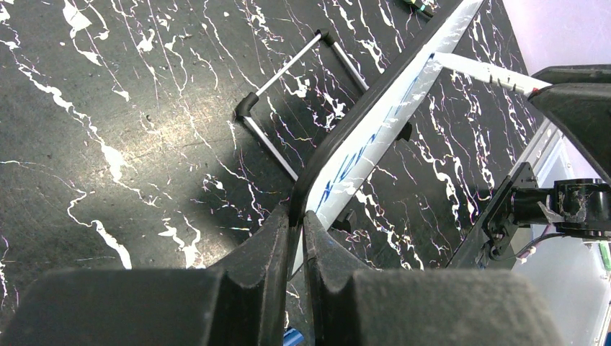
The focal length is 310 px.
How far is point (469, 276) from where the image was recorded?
34mm

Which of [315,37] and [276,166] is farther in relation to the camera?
[315,37]

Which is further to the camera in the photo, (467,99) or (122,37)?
(467,99)

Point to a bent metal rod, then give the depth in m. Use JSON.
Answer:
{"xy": [288, 65], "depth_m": 0.326}

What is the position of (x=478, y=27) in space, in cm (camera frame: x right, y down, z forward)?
(31.4, -26.1, 54.0)

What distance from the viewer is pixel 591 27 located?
55.9 centimetres

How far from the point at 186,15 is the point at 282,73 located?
101mm

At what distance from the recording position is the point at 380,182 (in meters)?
0.386

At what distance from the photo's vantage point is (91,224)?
22.6 cm

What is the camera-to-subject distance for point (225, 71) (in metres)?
0.289

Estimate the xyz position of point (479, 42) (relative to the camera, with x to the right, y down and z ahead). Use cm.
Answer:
(31.4, -23.4, 53.7)

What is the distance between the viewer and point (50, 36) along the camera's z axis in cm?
22.1

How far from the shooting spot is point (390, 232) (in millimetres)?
391

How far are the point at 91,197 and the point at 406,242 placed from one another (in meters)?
0.348

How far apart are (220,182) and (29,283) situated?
0.148 metres

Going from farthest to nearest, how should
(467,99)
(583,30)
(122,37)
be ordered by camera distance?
(583,30) → (467,99) → (122,37)

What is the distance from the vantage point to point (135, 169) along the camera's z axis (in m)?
0.244

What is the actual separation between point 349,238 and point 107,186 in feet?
0.796
